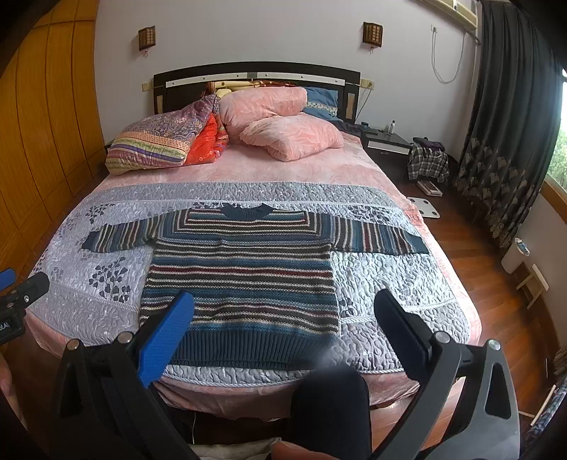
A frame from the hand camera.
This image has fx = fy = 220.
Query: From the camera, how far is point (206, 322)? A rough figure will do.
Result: Around 43 cm.
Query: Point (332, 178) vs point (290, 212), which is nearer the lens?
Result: Point (290, 212).
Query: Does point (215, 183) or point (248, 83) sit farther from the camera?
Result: Point (248, 83).
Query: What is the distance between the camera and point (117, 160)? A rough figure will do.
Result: Around 88 cm.
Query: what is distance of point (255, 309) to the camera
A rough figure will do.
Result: Around 47 cm.
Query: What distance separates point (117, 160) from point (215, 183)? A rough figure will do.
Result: Around 65 cm.
